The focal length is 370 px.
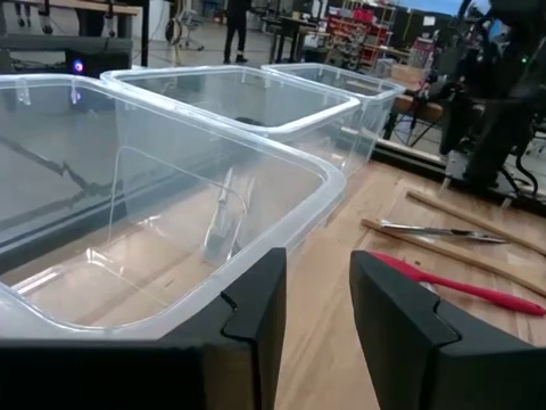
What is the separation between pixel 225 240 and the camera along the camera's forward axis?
335 millimetres

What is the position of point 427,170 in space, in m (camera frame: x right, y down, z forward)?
(0.288, -0.065, 0.676)

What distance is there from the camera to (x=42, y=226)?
1.135 feet

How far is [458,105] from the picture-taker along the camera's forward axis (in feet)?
1.702

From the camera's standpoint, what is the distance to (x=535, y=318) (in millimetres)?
368

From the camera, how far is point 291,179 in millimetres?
242

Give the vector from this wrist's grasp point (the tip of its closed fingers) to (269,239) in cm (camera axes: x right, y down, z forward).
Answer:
(-1.6, -0.6, 3.9)

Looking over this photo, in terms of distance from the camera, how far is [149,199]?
0.384 metres

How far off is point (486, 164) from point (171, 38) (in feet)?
10.899

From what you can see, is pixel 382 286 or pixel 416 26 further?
pixel 416 26

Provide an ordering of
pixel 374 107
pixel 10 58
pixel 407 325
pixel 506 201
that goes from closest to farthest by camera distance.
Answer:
pixel 407 325 → pixel 374 107 → pixel 506 201 → pixel 10 58

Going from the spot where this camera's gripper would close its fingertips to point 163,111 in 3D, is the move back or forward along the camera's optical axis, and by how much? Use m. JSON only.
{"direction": "forward", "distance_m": 0.176}

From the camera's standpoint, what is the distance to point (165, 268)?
341mm

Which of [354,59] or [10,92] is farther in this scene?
[354,59]

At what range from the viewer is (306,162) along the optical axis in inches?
8.93

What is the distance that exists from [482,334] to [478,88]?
1.698 ft

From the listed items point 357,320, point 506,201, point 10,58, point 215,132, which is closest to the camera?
point 357,320

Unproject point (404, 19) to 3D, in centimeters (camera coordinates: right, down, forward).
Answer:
(123.7, -173.9, 341.5)

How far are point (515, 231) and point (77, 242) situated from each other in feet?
1.878

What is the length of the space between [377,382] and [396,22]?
3969 mm

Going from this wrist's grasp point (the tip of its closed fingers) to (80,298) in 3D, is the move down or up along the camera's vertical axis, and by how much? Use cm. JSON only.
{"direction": "down", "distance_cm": 5.4}

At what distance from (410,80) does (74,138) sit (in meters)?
1.635

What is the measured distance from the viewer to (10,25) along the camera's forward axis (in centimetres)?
281.9

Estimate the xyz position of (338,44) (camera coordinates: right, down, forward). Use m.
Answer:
(0.628, -1.529, 3.506)

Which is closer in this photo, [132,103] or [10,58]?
[132,103]

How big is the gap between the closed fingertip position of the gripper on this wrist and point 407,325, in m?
0.044

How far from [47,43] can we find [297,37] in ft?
6.824
